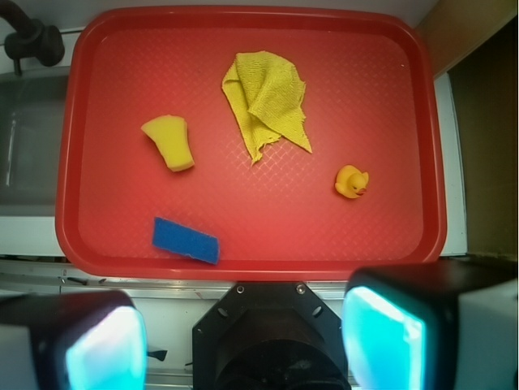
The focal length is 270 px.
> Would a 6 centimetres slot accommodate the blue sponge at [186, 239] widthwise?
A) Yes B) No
A) Yes
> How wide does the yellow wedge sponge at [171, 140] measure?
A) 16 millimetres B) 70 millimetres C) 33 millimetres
C) 33 millimetres
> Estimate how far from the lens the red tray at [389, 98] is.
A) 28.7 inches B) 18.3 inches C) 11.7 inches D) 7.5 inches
C) 11.7 inches
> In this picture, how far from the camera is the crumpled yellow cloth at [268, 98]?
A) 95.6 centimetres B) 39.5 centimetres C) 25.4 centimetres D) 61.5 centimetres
C) 25.4 centimetres
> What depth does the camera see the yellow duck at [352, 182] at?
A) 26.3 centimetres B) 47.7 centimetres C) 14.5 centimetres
A) 26.3 centimetres
